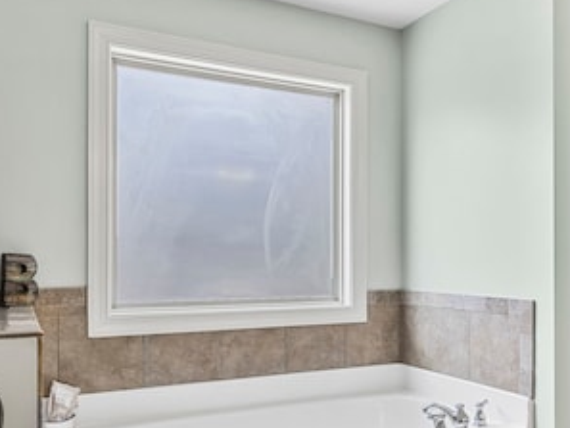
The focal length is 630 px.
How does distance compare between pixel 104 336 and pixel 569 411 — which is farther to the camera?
pixel 104 336

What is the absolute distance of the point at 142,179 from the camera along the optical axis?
3285 mm

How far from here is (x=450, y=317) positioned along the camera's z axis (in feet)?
10.5

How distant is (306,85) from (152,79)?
0.81m

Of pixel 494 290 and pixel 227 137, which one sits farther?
pixel 227 137

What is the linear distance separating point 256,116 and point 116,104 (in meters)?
0.72

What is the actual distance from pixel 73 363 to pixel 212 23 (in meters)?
1.76

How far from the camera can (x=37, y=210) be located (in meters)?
2.96

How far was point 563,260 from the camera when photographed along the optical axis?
254 cm

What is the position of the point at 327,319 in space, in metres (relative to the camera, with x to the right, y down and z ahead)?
(0.24, 0.59, 3.47)

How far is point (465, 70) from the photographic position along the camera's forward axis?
10.4 feet

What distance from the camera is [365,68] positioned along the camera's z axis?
12.0ft

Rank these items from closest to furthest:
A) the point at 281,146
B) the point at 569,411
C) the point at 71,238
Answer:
the point at 569,411 < the point at 71,238 < the point at 281,146

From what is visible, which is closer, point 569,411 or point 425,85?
point 569,411

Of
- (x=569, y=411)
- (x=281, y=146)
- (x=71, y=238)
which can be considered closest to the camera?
(x=569, y=411)

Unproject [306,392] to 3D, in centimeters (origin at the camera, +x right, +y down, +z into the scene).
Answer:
(12, 96, 335)

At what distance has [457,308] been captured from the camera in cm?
313

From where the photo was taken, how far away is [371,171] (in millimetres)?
3644

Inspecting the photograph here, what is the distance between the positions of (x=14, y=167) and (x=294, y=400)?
1.71 metres

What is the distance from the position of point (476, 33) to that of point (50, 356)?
250 cm

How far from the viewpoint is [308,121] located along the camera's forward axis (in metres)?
3.66

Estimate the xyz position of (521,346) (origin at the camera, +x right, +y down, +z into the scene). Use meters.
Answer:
(1.06, 0.59, 2.67)

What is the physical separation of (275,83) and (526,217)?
5.16 ft
